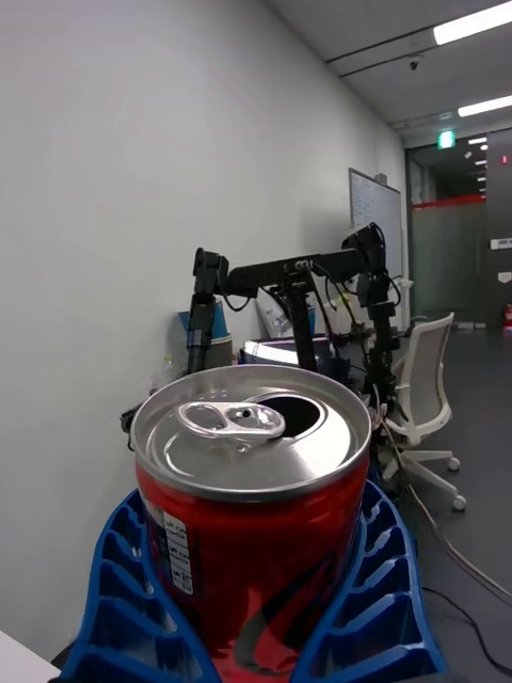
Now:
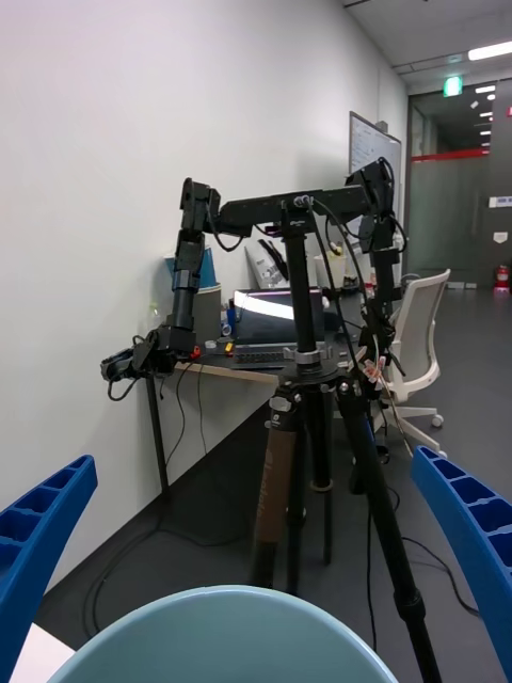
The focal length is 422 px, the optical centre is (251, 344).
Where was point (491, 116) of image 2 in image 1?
[486, 164]
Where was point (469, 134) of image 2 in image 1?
[467, 181]
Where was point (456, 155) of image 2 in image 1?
[454, 201]
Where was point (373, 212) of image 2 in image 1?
[368, 271]
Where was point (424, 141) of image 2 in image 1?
[423, 189]
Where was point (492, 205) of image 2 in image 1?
[494, 247]
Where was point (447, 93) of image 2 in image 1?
[441, 146]
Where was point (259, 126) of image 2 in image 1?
[264, 186]
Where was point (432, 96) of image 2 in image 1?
[427, 149]
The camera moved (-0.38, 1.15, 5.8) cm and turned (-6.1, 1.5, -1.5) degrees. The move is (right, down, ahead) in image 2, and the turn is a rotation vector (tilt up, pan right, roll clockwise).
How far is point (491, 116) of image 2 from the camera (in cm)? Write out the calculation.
In image 1: (486, 164)
Lens distortion: small
With the camera's turn undone = (486, 164) rotated by (6.1, -1.5, 1.5) degrees = (489, 118)
Disparity in x = 489 - 491 = -2 px, too small to triangulate
Estimated depth ≈ 527.8 cm
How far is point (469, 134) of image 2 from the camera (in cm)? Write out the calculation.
In image 1: (467, 181)
Lens distortion: small
With the camera's turn undone = (467, 181) rotated by (6.1, -1.5, 1.5) degrees = (468, 135)
Disparity in x = 468 - 469 = -1 px, too small to triangulate
Estimated depth ≈ 550.7 cm
